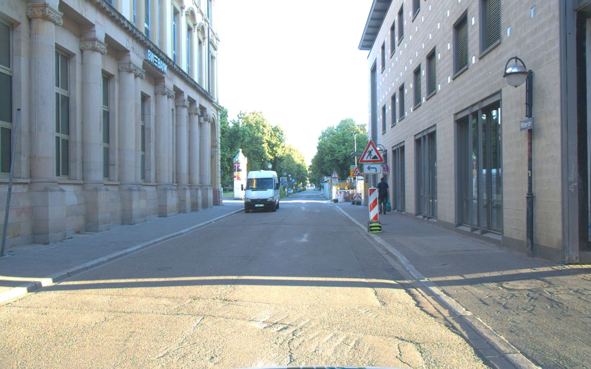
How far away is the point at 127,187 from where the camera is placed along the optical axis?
62.3ft

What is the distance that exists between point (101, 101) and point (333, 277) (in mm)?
11297

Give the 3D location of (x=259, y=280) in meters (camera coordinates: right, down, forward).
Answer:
(-0.68, 1.56, 8.24)

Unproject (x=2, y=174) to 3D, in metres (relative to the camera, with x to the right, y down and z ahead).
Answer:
(-7.37, -0.16, 12.28)

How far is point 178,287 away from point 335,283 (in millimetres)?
2509

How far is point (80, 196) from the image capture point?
51.3 ft

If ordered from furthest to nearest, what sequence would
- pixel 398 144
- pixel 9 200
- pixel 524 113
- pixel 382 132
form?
pixel 382 132, pixel 398 144, pixel 9 200, pixel 524 113

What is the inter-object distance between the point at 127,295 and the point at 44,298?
1.25 meters

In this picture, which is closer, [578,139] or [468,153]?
[578,139]

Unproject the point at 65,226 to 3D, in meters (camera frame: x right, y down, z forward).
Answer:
(-6.38, 1.17, 13.49)

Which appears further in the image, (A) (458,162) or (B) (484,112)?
(A) (458,162)

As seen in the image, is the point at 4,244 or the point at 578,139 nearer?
the point at 578,139

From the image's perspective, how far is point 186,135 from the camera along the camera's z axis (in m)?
27.3

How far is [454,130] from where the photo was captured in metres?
15.3

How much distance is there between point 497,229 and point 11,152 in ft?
40.8

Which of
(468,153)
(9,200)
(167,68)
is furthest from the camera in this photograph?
(167,68)

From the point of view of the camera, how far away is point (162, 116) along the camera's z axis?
23524mm

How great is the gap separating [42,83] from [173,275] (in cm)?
735

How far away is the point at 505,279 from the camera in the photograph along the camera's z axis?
25.9 feet

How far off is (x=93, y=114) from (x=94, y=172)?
5.83 ft

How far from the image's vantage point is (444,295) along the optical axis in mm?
7100

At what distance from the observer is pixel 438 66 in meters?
17.2

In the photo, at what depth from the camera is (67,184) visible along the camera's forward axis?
48.9ft
